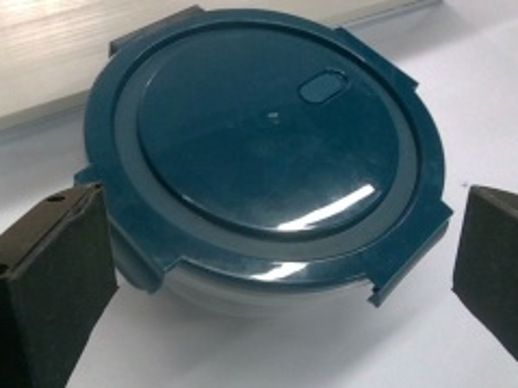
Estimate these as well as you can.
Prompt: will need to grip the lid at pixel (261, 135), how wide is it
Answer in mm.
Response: The lid at pixel (261, 135): about 141 millimeters.

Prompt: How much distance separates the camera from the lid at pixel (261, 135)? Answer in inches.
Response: It's about 7.3 inches away.

